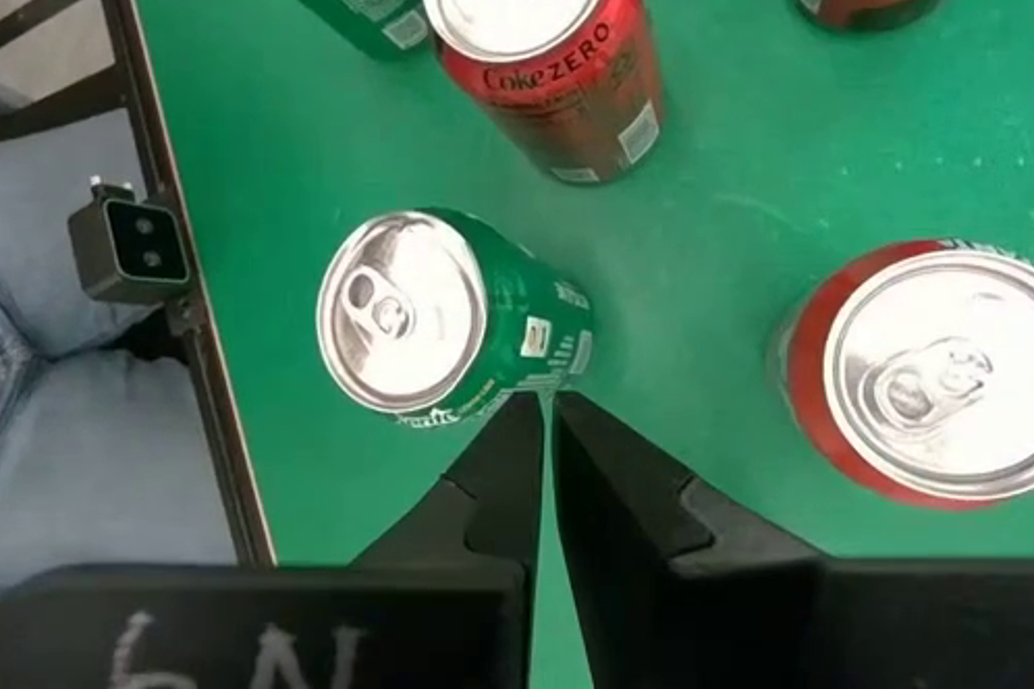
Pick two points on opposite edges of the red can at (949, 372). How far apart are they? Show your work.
Real size ≈ 5.8 cm
Edges: (949, 241), (949, 507)
Size in the image = 507 - 241 = 266 px
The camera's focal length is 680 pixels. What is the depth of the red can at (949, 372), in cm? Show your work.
Distance = focal length × real size / size in the image = 680 × 5.8 / 266 = 14.8 cm
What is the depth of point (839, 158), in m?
0.268
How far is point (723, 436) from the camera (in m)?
0.275
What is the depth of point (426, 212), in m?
0.189
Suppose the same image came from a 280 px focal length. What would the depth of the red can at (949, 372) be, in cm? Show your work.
Distance = focal length × real size / size in the image = 280 × 5.8 / 266 = 6.1 cm
